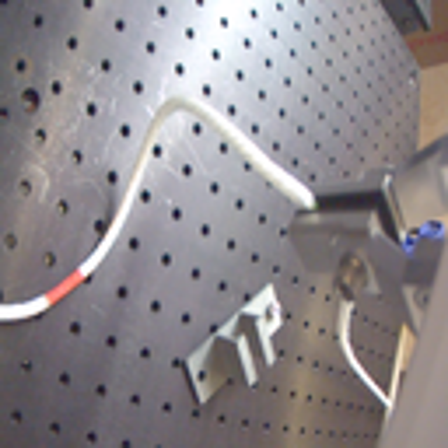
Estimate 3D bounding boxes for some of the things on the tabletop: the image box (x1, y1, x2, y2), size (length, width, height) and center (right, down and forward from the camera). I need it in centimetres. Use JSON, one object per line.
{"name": "silver metal bracket", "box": [186, 284, 284, 402], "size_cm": [8.8, 3.8, 2.9], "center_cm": [1.7, 7.0, 26.6]}

